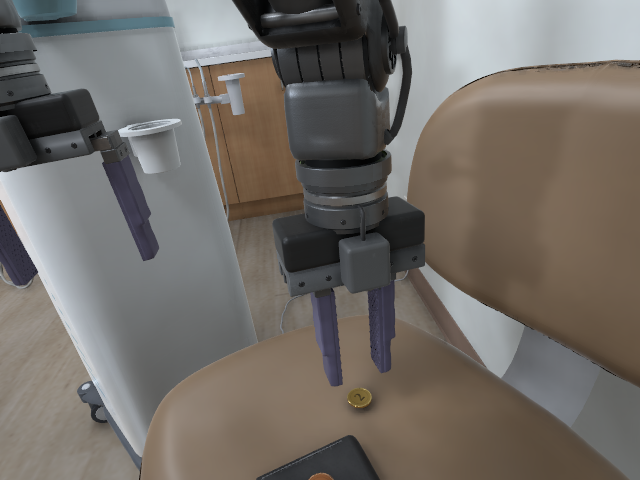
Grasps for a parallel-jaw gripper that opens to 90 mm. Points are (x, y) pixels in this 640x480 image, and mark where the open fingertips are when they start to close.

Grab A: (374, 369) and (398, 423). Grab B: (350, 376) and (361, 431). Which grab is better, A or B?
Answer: B

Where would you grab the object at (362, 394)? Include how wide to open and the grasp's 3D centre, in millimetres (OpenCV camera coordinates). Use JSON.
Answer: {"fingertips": [[336, 402], [382, 399]], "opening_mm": 46, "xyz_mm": [40, 162, 405]}

